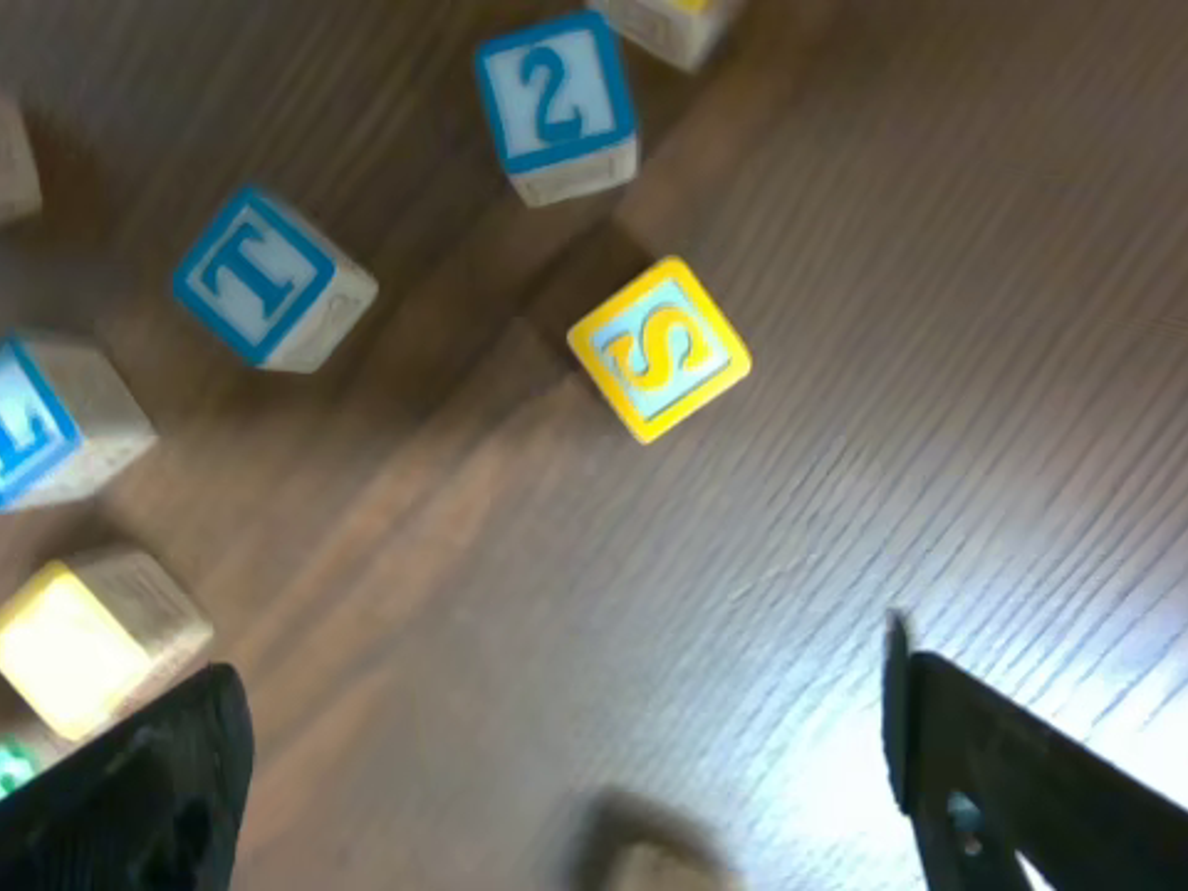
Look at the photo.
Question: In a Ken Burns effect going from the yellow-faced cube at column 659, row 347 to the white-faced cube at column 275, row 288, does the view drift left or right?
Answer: Left.

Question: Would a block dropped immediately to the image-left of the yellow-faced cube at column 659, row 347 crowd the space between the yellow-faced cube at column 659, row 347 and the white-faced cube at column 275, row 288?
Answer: Yes.

